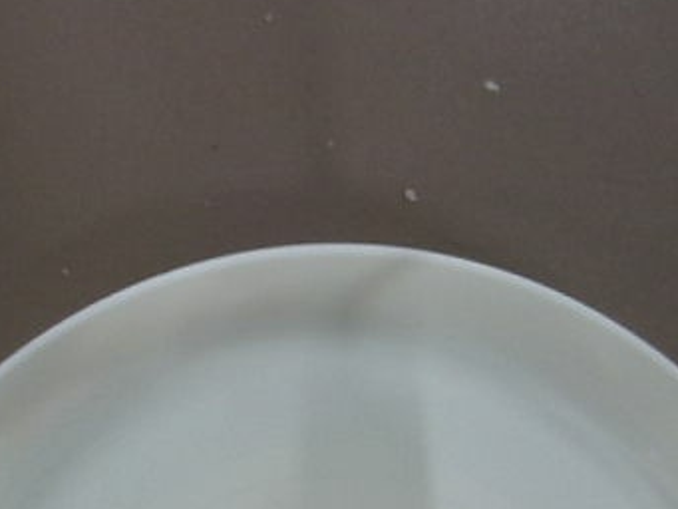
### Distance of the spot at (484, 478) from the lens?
17.7 centimeters from the camera.

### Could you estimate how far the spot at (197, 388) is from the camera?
Roughly 16.9 centimeters.

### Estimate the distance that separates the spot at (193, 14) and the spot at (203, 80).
Best guess: 1.4 centimeters.

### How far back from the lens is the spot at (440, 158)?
18.6 centimeters, roughly.

